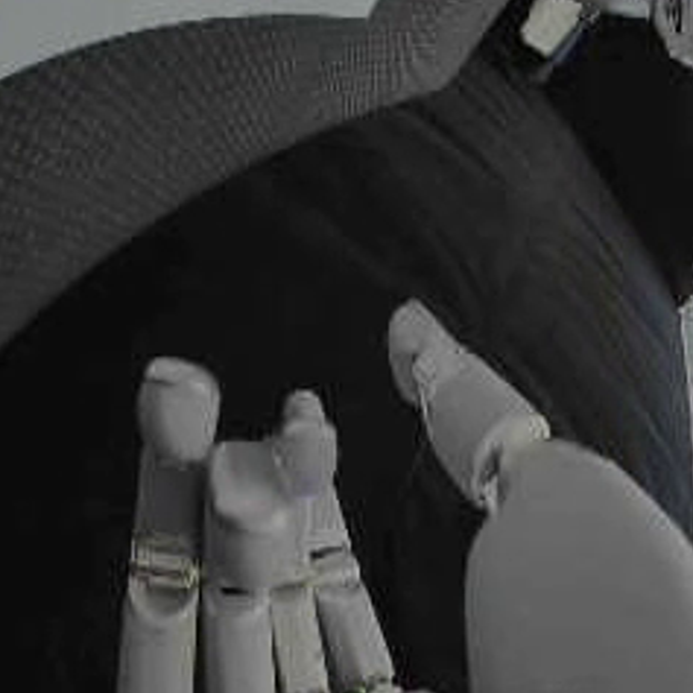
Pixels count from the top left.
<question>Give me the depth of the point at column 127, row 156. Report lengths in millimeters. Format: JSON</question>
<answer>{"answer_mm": 234}</answer>
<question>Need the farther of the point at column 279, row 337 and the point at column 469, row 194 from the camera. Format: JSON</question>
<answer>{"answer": "point at column 469, row 194"}</answer>
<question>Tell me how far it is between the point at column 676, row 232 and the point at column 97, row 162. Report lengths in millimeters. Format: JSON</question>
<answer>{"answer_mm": 3025}</answer>
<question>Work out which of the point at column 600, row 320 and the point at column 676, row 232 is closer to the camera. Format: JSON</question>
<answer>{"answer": "point at column 600, row 320"}</answer>
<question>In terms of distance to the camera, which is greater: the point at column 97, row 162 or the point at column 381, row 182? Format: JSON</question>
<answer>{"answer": "point at column 381, row 182"}</answer>
